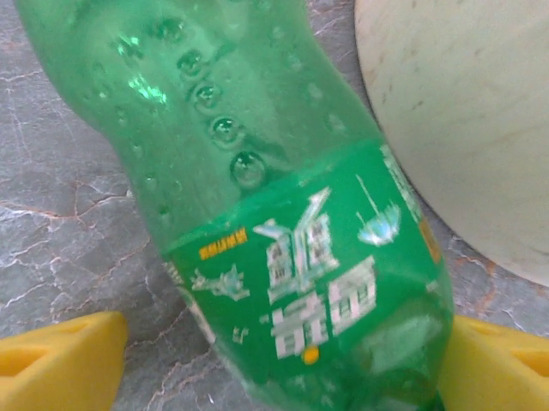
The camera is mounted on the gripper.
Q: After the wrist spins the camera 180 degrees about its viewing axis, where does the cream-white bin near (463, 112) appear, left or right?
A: Left
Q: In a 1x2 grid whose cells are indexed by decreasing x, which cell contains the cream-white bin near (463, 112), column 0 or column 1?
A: Column 0
